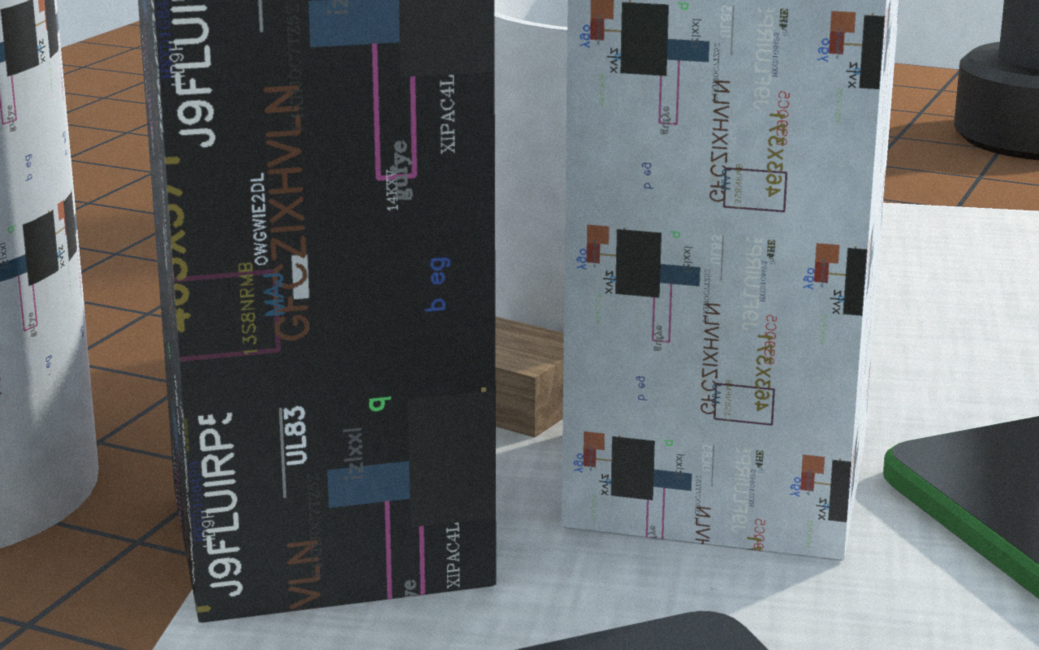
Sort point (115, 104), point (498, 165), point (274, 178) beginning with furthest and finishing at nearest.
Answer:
point (115, 104), point (498, 165), point (274, 178)

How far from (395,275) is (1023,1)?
445mm

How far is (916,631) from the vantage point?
1.389ft

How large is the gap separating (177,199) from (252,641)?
10.3 centimetres

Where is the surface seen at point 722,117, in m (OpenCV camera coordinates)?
(0.046, -0.047, 0.420)

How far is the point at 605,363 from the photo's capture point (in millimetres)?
449

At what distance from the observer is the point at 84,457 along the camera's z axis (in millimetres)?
483

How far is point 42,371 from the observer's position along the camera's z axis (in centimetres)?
45.8

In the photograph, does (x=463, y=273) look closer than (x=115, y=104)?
Yes

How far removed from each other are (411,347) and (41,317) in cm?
10.1

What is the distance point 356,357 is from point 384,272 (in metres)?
0.021

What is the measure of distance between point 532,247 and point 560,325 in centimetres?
2.4

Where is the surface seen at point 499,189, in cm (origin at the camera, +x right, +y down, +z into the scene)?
(-0.6, -4.0, 54.6)

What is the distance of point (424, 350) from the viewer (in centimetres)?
41.5

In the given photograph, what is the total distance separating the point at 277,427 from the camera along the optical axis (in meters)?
0.412

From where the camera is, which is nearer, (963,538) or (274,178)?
(274,178)

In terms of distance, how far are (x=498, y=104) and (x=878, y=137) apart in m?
0.143

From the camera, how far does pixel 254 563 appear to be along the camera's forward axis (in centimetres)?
42.3

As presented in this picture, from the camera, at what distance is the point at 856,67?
0.409 m

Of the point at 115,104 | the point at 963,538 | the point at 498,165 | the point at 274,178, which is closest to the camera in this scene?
the point at 274,178

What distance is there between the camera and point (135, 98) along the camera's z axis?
85.7cm

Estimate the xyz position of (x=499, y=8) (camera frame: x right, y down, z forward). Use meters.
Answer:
(-0.006, -0.097, 0.573)
